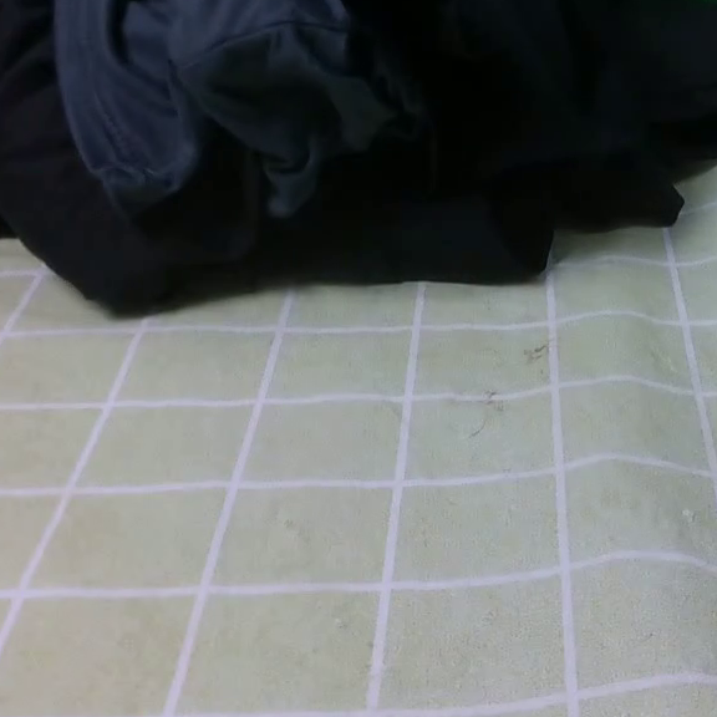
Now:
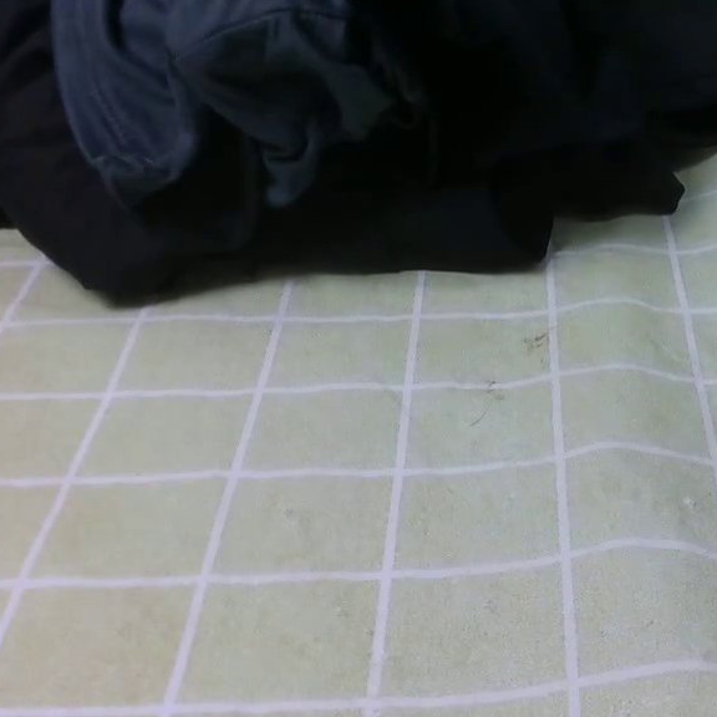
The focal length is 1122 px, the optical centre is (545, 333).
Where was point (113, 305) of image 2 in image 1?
[114, 315]
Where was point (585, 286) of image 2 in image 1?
[585, 298]
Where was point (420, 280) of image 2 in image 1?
[420, 291]
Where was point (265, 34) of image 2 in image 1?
[267, 46]
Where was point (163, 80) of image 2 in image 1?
[166, 91]
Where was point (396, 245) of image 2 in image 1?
[396, 256]
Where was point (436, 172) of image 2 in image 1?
[437, 184]
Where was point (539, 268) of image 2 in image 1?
[539, 279]
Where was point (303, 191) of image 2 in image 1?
[304, 202]
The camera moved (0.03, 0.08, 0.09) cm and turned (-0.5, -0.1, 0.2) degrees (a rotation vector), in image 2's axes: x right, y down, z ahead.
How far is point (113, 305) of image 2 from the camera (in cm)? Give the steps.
Match in image 1: (114, 315)
Lens distortion: small
Corrected for the turn = (114, 315) rotated by (0.5, 0.1, -0.2) degrees = (116, 307)
Shift in x = 116 − 113 = 3 px, too small to triangulate
Depth by eye ≈ 39.8 cm
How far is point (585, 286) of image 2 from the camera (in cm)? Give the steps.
Match in image 1: (585, 298)
Lens distortion: small
Corrected for the turn = (585, 298) rotated by (0.5, 0.1, -0.2) degrees = (587, 288)
Shift in x = 587 − 585 = 2 px, too small to triangulate
Depth by eye ≈ 40.5 cm
